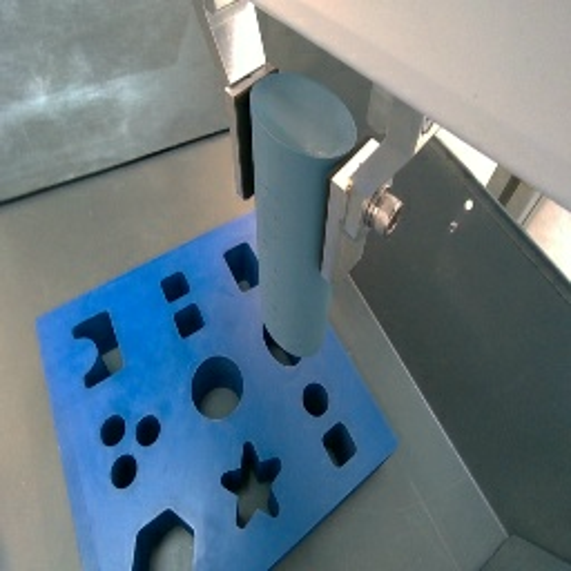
Q1. How far off is the point at [543, 378] from whoever took this picture? Tell me briefly.
A1. About 26.6 centimetres.

Q2. How far away from the viewer does the point at [355, 476] sit? Tell me briefly.
A2. It's 26.7 centimetres away.

Q3. Estimate depth: the point at [480, 507]. Tell me briefly.
A3. The point at [480, 507] sits about 31.2 centimetres away.

